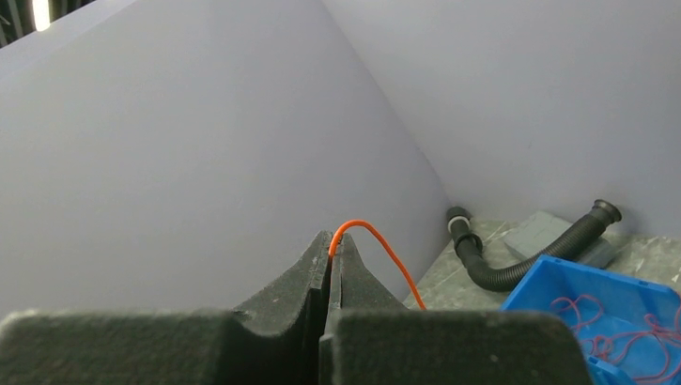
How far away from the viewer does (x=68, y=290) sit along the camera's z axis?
0.69 meters

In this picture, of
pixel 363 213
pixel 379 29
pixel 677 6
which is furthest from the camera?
pixel 363 213

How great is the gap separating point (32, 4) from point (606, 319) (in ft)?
12.88

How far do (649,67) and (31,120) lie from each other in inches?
37.52

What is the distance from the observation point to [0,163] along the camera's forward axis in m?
0.65

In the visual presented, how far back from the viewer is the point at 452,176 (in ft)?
3.50

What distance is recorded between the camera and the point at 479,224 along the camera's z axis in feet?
3.53

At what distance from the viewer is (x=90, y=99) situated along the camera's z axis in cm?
70.5

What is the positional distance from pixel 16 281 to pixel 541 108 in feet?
3.09

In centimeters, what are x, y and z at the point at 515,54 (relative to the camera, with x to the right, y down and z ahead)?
(30.8, -24.2, 70.4)

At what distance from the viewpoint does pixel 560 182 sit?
0.82m

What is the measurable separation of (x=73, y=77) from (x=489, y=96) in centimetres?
76.0

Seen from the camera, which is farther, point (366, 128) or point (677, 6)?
point (366, 128)

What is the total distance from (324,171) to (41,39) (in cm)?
56.8

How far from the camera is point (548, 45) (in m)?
0.65

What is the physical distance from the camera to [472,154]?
0.96m

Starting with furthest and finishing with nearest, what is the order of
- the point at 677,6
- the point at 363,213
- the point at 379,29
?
the point at 363,213
the point at 379,29
the point at 677,6

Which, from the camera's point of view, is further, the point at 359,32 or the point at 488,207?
the point at 488,207

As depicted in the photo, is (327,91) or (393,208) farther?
(393,208)

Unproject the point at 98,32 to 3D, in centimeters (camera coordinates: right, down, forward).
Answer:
(-42.2, -27.9, 70.9)

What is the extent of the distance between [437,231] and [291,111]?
528mm

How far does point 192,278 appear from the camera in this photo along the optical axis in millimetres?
797

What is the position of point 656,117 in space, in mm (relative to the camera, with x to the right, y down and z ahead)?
(484, -115, 607)
